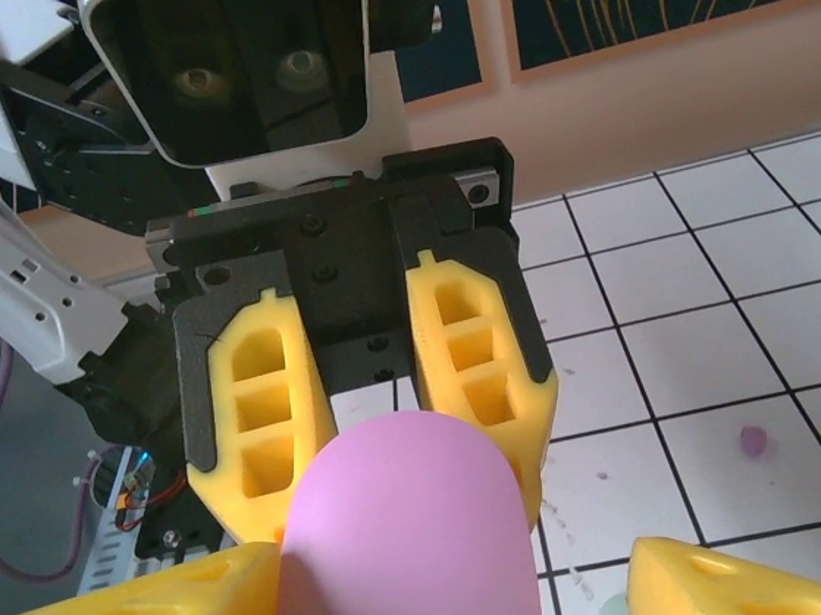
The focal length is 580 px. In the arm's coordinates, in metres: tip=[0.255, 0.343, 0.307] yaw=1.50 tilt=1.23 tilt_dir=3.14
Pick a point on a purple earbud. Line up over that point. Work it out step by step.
Purple earbud: at (751, 439)
Going straight down, the gripper lands: below the image
Error right in the image ≈ 0.159 m
Error up in the image ≈ 0.196 m
Image right, in the arm's axes = (cos(yaw), sin(yaw)) = (cos(1.50), sin(1.50)) = (0.071, 0.997)
Image up, in the arm's axes = (-sin(yaw), cos(yaw)) = (-0.997, 0.071)
Move = error right × image right + error up × image up = 0.159 × (0.071, 0.997) + 0.196 × (-0.997, 0.071) = (-0.184, 0.172) m
Target = tip + move = (0.255, 0.343) + (-0.184, 0.172) = (0.071, 0.515) m
Distance to move = √((-0.184)² + 0.172²) = 0.252 m
Already lined up (within 0.02 m)? 0.252 ≥ 0.02, so no
